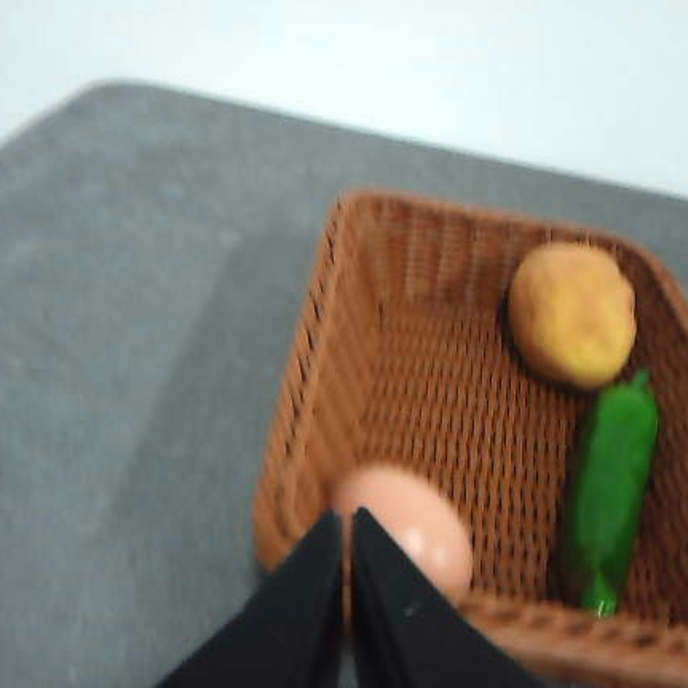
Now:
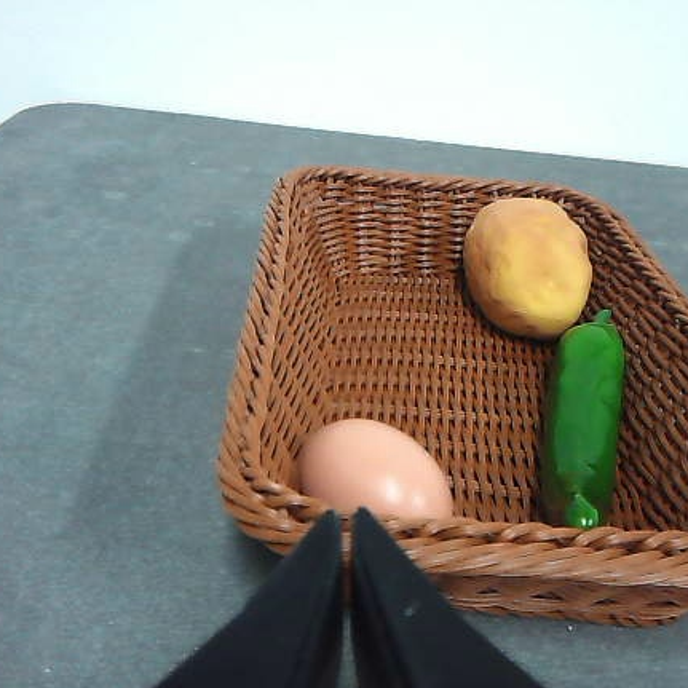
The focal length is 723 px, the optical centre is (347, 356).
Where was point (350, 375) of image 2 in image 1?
[384, 407]
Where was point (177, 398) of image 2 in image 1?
[216, 410]
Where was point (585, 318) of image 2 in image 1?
[623, 375]
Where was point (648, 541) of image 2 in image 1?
[662, 636]
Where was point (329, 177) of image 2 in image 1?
[385, 202]
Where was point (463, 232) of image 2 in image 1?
[512, 266]
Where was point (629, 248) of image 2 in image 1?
[677, 313]
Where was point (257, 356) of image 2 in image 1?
[300, 396]
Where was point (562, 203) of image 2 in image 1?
[614, 252]
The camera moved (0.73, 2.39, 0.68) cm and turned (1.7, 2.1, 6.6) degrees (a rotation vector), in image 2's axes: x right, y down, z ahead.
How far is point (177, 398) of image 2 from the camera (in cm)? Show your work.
Same point in image 1: (216, 410)
Lens distortion: small
Corrected for the turn = (216, 410) rotated by (-1.7, -2.1, -6.6) degrees = (196, 448)
Shift in y = 448 - 398 = 50 px
Pixels from centre = 448 - 356 = 92 px
Depth = (focal length * move down - pixels from centre * move ahead) / shift = (723 * 2.39 - 92 * 0.68) / 50 = (1727.97 - 62.56) / 50 = 1665.41 / 50 = 33.3 cm
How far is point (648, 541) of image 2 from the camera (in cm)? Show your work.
Same point in image 1: (662, 636)
Lens distortion: small
Corrected for the turn = (662, 636) rotated by (-1.7, -2.1, -6.6) degrees = (665, 620)
Shift in y = 620 - 541 = 79 px
Pixels from centre = 620 - 356 = 264 px
Depth = (focal length * move down - pixels from centre * move ahead) / shift = (723 * 2.39 - 264 * 0.68) / 79 = (1727.97 - 179.52) / 79 = 1548.45 / 79 = 19.6 cm
